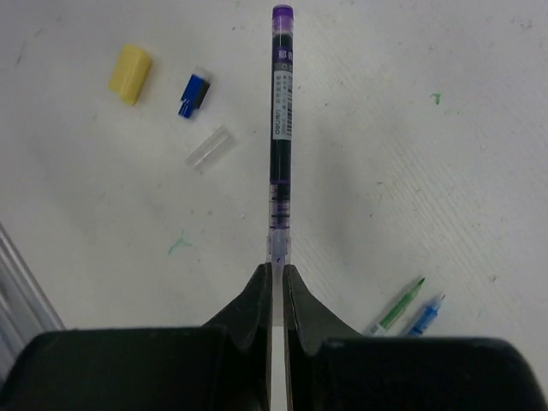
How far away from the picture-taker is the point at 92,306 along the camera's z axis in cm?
30.9

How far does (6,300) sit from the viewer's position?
32.7 centimetres

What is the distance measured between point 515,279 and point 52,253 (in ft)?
1.268

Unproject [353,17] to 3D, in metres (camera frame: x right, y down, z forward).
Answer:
(0.052, -0.138, 0.238)

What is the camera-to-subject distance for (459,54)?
225 millimetres

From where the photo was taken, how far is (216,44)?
0.262 meters

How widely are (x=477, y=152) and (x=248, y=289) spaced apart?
200 mm

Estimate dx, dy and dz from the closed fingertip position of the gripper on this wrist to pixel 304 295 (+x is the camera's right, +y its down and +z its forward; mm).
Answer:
(8, 7, -50)

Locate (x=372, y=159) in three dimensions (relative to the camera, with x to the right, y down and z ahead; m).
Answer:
(0.067, -0.037, 0.243)

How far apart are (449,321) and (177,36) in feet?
0.989

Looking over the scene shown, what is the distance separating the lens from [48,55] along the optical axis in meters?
0.297

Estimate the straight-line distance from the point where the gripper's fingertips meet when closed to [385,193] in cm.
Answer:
12.5

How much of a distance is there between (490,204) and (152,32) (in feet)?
0.948

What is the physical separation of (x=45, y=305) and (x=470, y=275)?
369 mm

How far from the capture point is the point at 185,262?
0.284 metres

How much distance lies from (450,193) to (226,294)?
0.188 meters

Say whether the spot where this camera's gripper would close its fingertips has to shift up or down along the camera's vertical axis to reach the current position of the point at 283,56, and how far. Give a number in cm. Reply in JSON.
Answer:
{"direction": "up", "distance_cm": 8.6}

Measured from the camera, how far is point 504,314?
0.762 feet

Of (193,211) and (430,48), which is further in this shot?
(193,211)

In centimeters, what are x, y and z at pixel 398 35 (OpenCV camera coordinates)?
(8.2, -12.2, 23.2)

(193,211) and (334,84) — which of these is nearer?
(334,84)

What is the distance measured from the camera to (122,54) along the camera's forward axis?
0.261 m

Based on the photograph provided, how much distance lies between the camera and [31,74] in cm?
30.3

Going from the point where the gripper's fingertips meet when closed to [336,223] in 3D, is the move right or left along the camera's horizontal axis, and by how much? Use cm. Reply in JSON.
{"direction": "right", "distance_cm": 4.3}

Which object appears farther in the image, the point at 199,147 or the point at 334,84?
the point at 199,147
